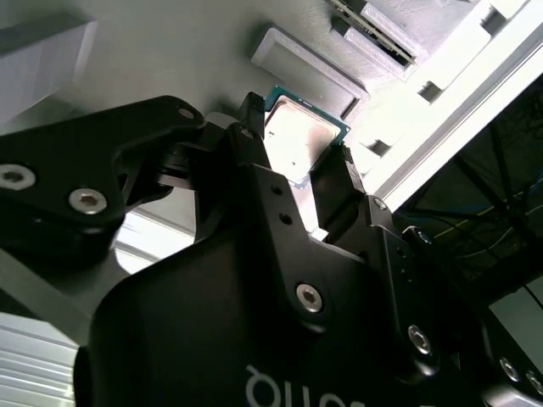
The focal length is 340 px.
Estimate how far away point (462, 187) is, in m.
1.196
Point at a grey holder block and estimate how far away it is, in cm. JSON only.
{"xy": [304, 71], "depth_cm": 15.8}
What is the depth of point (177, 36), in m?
0.155
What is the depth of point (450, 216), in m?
1.004
